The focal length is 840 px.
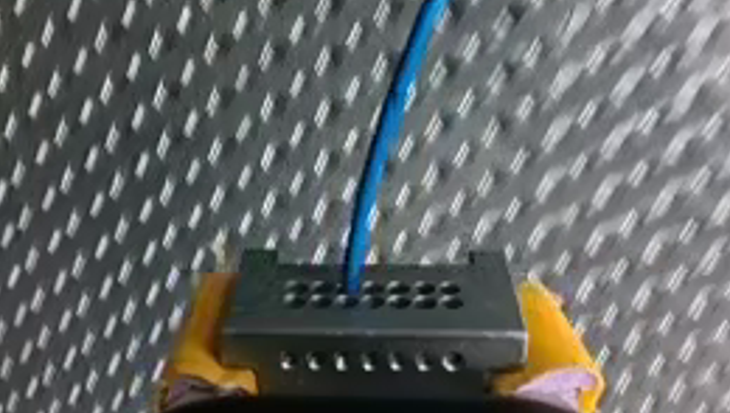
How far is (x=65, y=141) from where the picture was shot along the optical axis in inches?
12.71

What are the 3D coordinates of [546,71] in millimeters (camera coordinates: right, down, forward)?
(60, -45, 281)

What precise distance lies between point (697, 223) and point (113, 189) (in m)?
0.217

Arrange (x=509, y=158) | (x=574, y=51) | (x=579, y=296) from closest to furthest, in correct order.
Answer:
(x=574, y=51)
(x=509, y=158)
(x=579, y=296)

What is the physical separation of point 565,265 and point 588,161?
42 mm

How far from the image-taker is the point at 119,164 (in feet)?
1.061

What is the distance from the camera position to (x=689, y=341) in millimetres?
318

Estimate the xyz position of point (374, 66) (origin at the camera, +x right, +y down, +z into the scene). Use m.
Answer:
(0.003, -0.048, 0.289)

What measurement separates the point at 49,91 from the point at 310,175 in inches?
4.02

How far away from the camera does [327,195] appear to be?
315 mm

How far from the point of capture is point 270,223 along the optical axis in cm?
32.5

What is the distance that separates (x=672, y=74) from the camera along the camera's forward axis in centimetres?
27.4

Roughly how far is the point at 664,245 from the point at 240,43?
6.54 inches

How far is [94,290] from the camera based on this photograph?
35.3cm

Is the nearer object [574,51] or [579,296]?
[574,51]

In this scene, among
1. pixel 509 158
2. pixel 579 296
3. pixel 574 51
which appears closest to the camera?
pixel 574 51

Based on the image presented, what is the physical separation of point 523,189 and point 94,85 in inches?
6.34

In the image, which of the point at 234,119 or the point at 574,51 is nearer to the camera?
the point at 574,51

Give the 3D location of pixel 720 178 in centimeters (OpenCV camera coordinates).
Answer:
(12.0, -1.0, 28.7)

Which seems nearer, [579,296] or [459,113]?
[459,113]

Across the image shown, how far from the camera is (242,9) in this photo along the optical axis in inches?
11.33

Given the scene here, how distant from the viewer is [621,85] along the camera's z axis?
278mm
